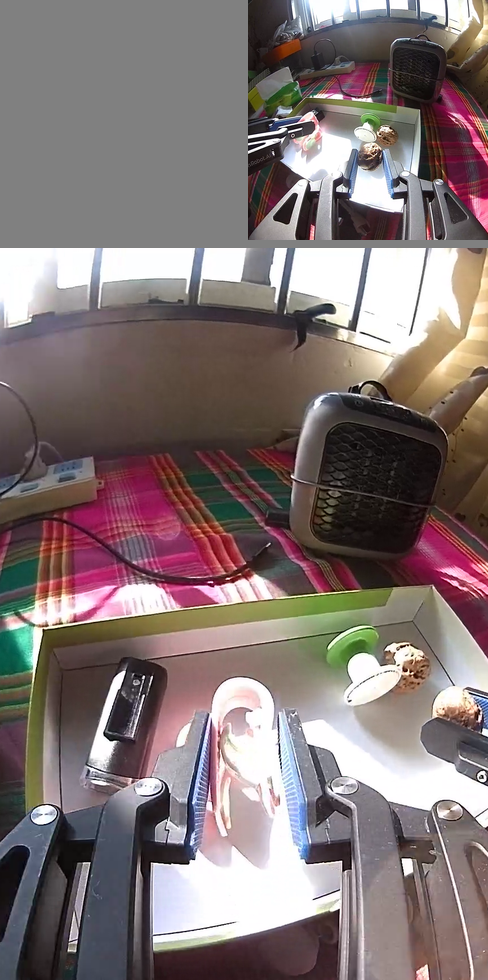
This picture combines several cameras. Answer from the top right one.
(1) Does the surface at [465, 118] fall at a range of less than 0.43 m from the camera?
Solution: Yes.
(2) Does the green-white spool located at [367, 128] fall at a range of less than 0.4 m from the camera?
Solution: Yes.
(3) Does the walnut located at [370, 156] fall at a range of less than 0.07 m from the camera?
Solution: No.
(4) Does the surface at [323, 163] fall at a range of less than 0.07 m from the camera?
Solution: No.
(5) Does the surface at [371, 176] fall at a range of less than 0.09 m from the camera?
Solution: No.
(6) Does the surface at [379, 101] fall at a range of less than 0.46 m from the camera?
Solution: Yes.
